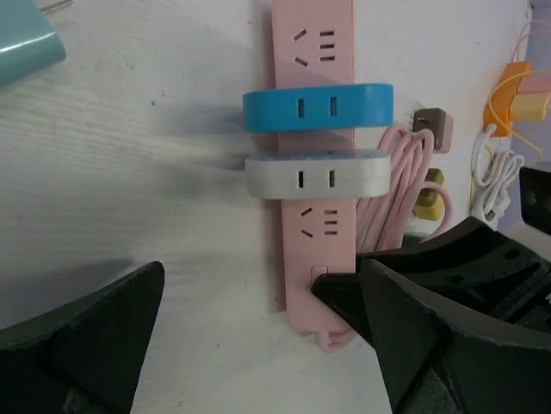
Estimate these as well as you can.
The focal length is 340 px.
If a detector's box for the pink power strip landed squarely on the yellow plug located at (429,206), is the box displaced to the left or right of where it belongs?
right

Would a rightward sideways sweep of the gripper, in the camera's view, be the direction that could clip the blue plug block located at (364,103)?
yes

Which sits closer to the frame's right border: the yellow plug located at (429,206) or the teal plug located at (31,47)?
the yellow plug

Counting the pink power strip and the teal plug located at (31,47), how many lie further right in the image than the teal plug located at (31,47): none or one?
one

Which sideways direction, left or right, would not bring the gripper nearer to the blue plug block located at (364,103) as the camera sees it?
left

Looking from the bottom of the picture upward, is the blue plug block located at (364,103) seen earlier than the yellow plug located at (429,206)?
no

